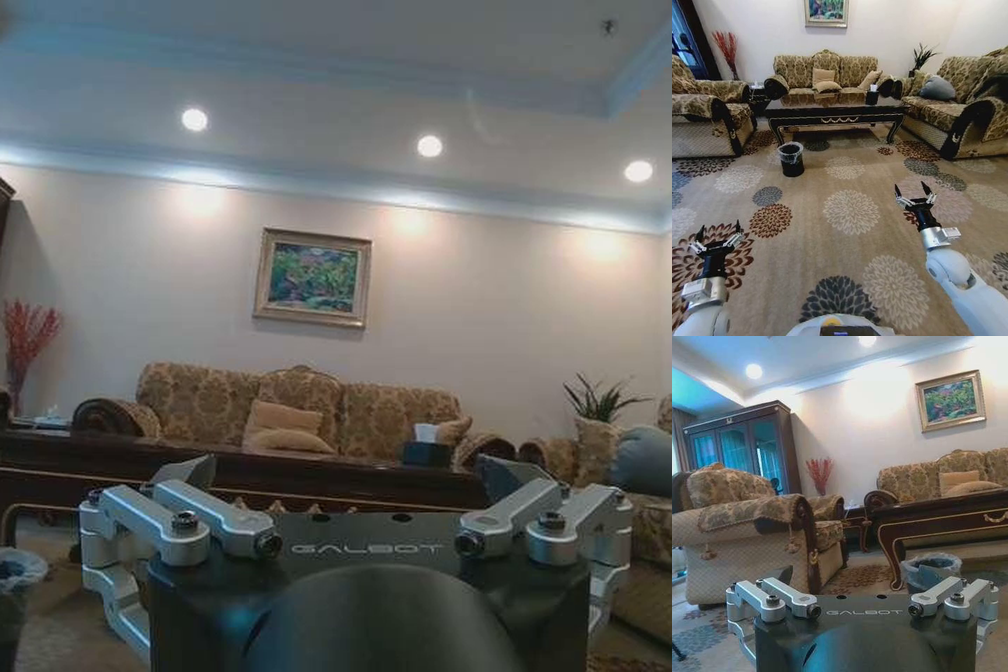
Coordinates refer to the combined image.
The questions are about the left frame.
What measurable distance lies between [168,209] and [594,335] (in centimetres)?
324.3

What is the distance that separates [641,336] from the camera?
13.494 ft

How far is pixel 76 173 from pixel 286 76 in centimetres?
186.2

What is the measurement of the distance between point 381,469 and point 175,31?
2669 millimetres

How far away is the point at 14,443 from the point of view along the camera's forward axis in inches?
59.14

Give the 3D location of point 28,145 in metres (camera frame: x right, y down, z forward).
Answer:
(-2.248, -1.391, 3.955)

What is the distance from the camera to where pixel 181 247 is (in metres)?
3.923

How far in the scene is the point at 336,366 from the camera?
3.862m

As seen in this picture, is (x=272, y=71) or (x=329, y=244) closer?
(x=272, y=71)

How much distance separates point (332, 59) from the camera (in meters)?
3.075

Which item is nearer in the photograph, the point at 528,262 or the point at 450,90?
the point at 450,90

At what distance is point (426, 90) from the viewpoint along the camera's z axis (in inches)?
122.84

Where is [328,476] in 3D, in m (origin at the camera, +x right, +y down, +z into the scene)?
(-0.022, 0.407, 1.581)

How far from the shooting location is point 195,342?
3.801 meters

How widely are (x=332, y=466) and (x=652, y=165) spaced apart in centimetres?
337.3

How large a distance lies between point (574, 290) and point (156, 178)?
319.9 cm

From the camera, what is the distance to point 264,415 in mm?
3357

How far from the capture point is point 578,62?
2.950 metres

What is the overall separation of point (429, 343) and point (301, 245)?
1152 millimetres

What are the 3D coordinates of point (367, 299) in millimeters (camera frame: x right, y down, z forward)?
(226, -251, 3959)
